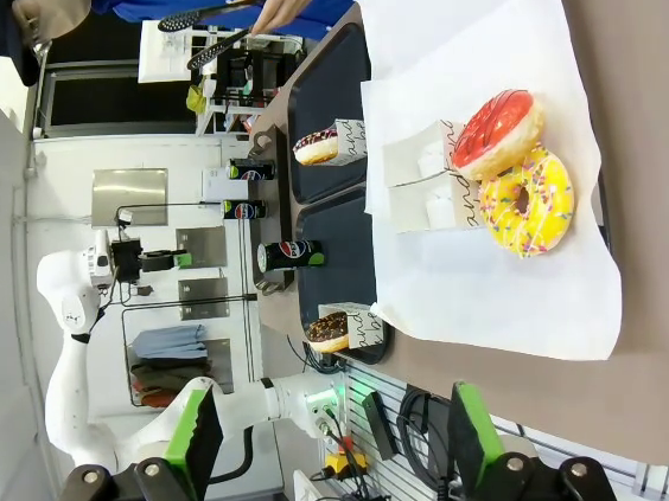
Looking through the camera, the white paper sheet at <475, 296> is about 40.1 centimeters away.
From where the picture was taken, the tabletop at <652, 213> is about 24.6 centimeters away.
Of point <438, 203> and point <586, 83>, the one with the larger depth is point <438, 203>.
The camera sees point <645, 242> at a depth of 25.4 centimeters.
Measured from the camera, the closer of the yellow donut at <528, 201> and point <82, 88> is the yellow donut at <528, 201>.
From the viewpoint of this photo, the pink donut at <508, 132> is 29.8 centimeters away.
The camera is separated from point <617, 479> by 33.3 centimeters.
The estimated depth of point <235, 238> from the camera is 328.1 centimeters.
